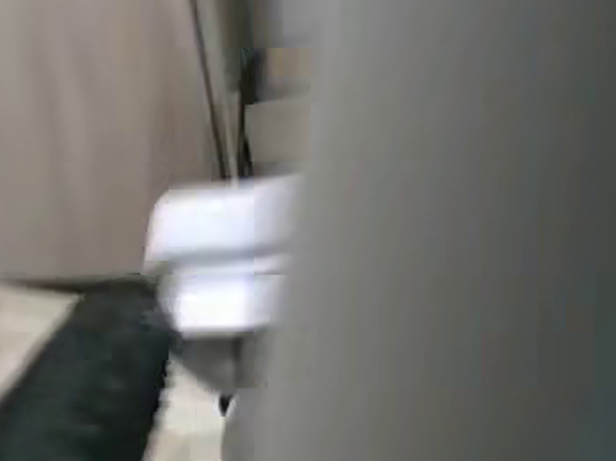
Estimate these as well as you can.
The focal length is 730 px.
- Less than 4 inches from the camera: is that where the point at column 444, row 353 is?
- yes
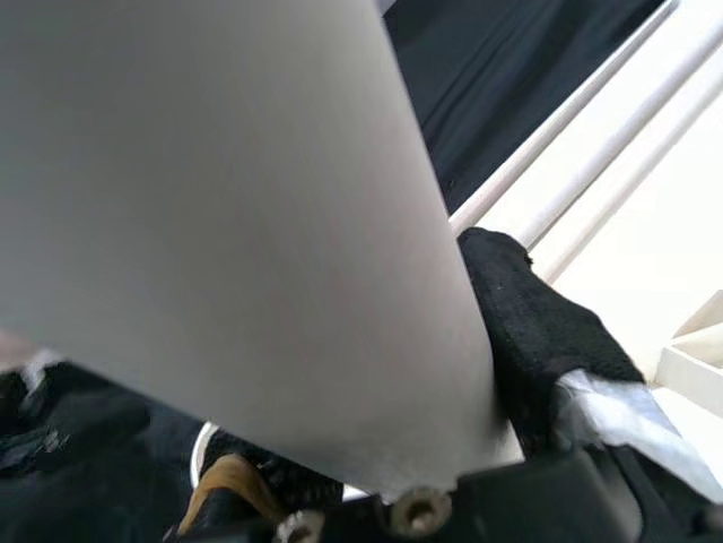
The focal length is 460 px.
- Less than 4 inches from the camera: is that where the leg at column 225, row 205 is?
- yes
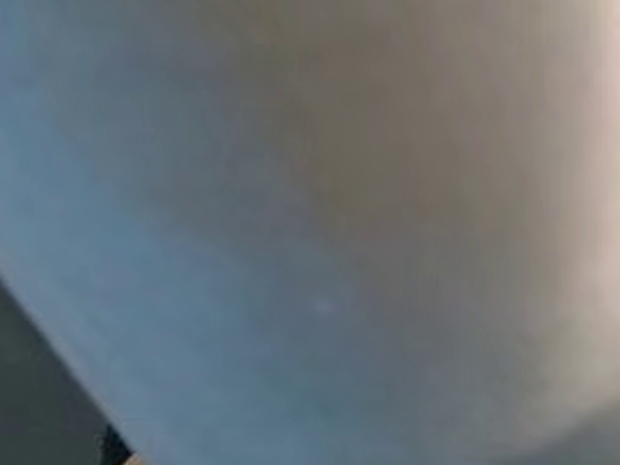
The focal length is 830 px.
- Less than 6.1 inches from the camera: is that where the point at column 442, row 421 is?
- yes
